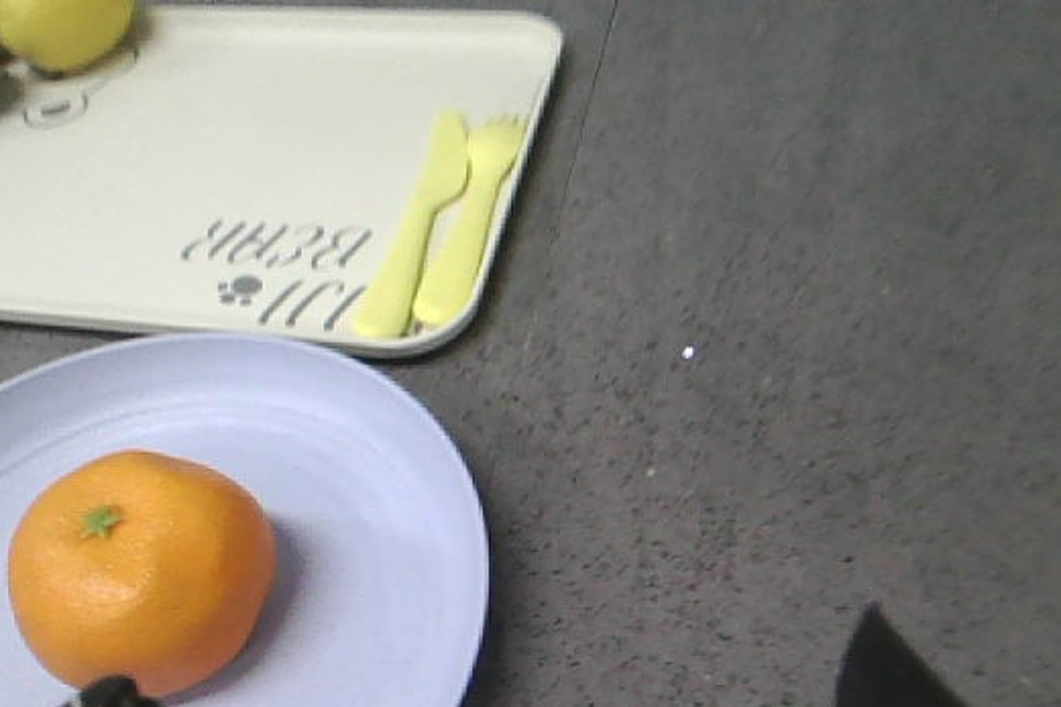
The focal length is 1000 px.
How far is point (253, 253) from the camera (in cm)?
44.6
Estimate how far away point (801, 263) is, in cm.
41.0
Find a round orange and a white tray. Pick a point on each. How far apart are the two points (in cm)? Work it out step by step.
Round orange: pixel (141, 559), depth ≈ 27.5 cm
White tray: pixel (267, 127), depth ≈ 51.2 cm
Difference in the image plane ≈ 19.8 cm
Depth difference = 51.2 - 27.5 = 23.7 cm
Straight-line distance = sqrt(difference in the image plane^2 + depth difference^2) = sqrt(19.8^2 + 23.7^2) = 30.9 cm
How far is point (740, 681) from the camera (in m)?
0.30
